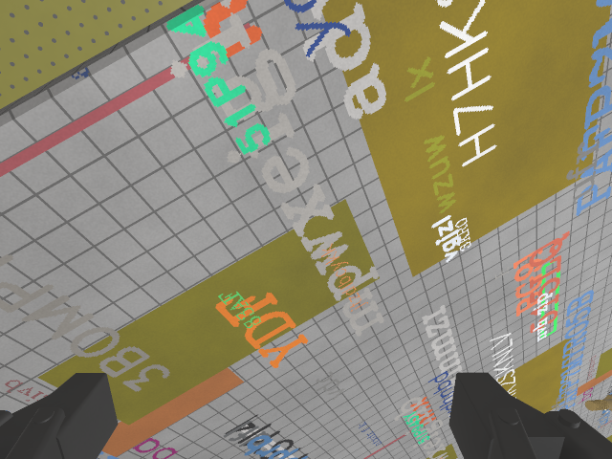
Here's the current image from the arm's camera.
The bolt at x=600, y=404 lies to the gripper's right.
The hand-frame displacement from the fingertips to point x=207, y=82 is 21 millimetres to the left, 94 millimetres up and 23 millimetres forward.
I need to move sideways to line up with point x=167, y=27, and the move is 29 millimetres to the left.
Point x=492, y=349 lies roughly 201 millimetres from the fingertips.
In tool coordinates, the vertical delta from the gripper's pointing axis to the bolt at x=600, y=404 is 206 millimetres down.
The fingertips would come level with the bolt at x=600, y=404 after a forward move of 214 millimetres.
